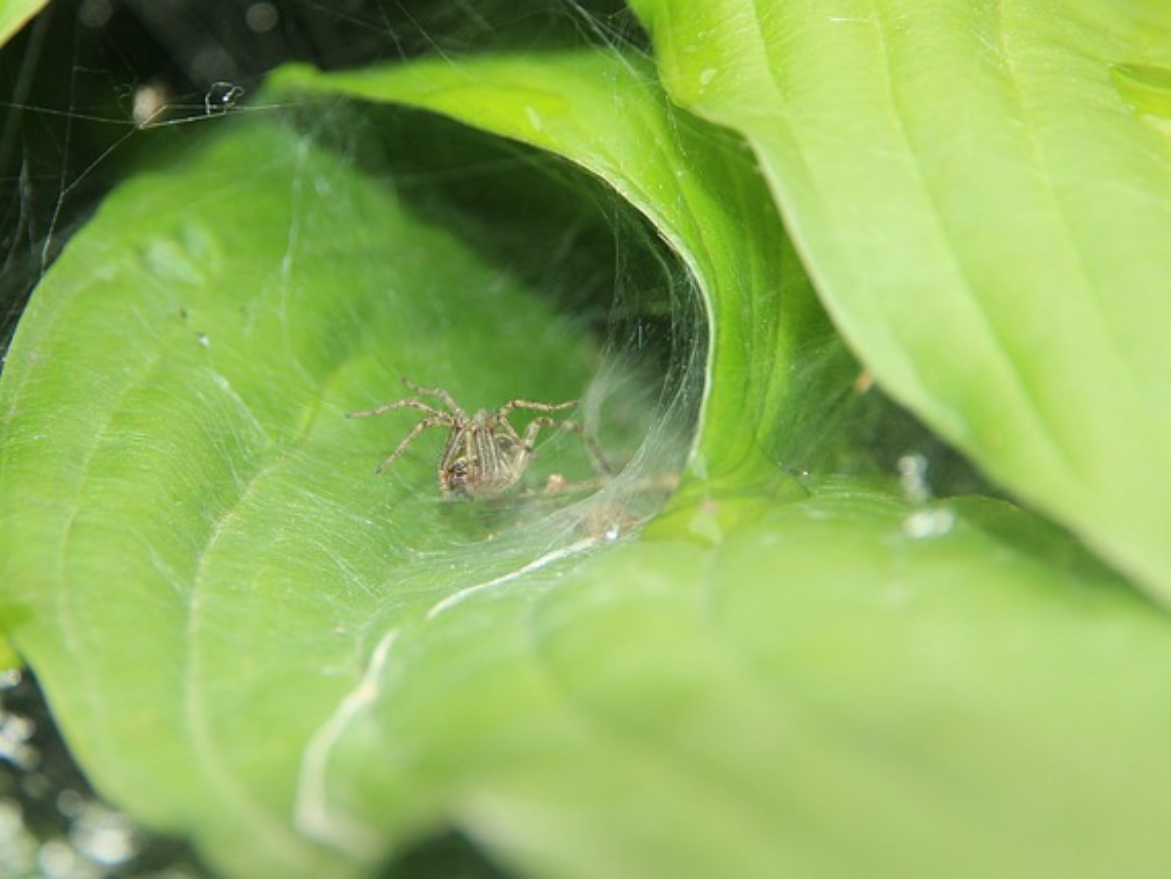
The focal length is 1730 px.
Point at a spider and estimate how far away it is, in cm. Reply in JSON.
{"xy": [479, 442], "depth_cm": 25.3}
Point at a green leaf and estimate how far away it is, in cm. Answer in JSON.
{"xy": [249, 469], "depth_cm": 20.6}
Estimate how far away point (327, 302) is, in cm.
23.3
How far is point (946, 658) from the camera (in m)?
0.156
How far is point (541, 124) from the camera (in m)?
0.204
